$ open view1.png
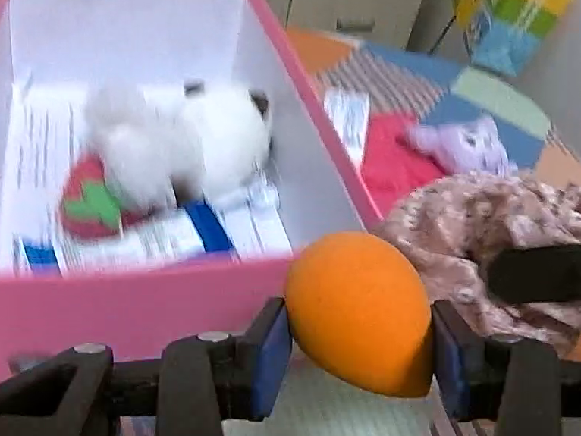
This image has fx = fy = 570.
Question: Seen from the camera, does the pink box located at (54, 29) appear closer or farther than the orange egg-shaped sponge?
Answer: farther

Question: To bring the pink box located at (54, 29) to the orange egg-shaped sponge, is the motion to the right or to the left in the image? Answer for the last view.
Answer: right

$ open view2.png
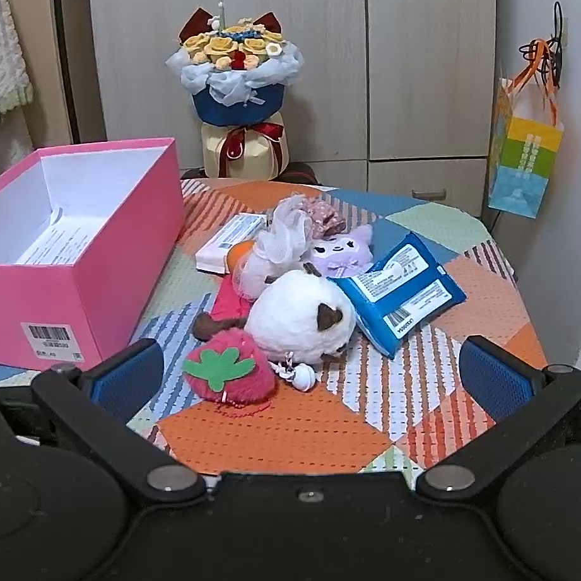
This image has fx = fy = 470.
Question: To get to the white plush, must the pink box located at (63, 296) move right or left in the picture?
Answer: right

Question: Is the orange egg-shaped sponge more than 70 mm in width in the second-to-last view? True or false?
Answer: false

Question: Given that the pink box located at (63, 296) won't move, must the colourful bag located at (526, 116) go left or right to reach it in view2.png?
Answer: left

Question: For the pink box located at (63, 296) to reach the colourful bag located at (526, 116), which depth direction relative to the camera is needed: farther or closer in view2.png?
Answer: farther

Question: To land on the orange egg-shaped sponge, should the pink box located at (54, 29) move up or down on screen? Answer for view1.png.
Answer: down

